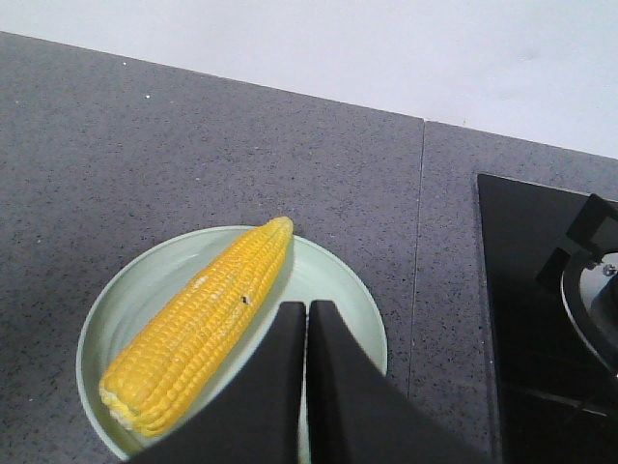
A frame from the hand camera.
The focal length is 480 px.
I need the width of the cob. Round it. Answer in a sentence.
Answer:
From the image, the width of the cob is estimated at 5 centimeters.
Say the depth of the cob. Round it. Answer in a sentence.
Answer:
From the look of it, the cob is 26 centimeters from the camera.
Length of the cob? Round it. Answer in a sentence.
Answer:
The longest side of the cob is approximately 17 centimeters.
